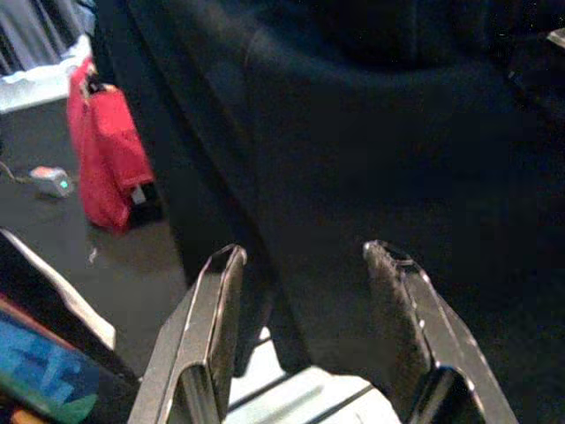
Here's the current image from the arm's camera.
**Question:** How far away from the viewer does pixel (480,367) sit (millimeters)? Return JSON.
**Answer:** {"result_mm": 67}

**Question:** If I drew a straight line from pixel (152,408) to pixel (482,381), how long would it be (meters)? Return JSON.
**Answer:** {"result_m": 0.059}

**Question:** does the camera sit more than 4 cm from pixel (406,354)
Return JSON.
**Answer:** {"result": true}

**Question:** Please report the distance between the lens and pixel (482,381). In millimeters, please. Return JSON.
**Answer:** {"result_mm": 65}

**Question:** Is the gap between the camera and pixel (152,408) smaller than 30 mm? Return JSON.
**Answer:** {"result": false}

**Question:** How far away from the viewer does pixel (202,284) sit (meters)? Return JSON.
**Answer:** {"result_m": 0.087}

